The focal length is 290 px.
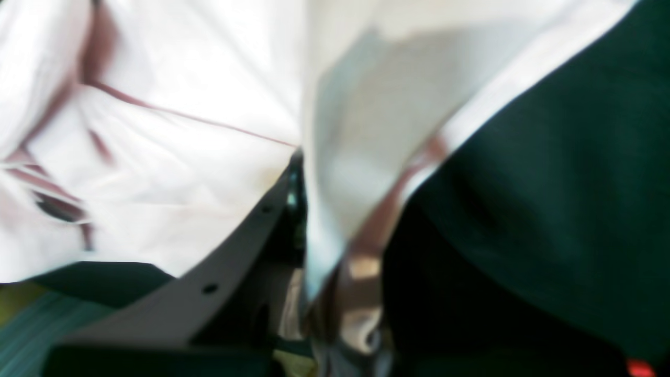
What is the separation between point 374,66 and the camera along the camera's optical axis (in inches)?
4.36

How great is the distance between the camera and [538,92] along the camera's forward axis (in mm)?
106

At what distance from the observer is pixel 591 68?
100mm

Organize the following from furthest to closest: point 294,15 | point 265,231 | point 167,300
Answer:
point 294,15, point 265,231, point 167,300

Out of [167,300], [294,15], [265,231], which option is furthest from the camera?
[294,15]

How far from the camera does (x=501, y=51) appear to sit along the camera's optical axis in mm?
101

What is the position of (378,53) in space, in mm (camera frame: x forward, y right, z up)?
(109, 16, 52)

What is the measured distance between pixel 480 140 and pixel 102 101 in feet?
0.57

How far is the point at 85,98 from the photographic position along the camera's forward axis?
13.9cm

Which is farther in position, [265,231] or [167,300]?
[265,231]

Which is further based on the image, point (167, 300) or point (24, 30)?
point (24, 30)

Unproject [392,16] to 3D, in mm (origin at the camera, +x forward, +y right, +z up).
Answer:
(104, 21, 63)

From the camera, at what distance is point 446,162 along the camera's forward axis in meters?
0.12

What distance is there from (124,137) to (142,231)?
0.170 ft

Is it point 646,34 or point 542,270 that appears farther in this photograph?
point 542,270

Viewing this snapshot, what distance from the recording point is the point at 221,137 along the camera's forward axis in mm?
131

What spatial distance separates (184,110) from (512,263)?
169 millimetres

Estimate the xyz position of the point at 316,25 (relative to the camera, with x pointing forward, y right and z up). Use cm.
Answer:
(11.0, -0.7, 6.3)

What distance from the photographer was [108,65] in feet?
0.43

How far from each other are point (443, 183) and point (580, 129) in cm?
5.4

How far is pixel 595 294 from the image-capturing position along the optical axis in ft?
0.46

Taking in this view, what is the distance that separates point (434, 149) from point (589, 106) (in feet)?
0.19
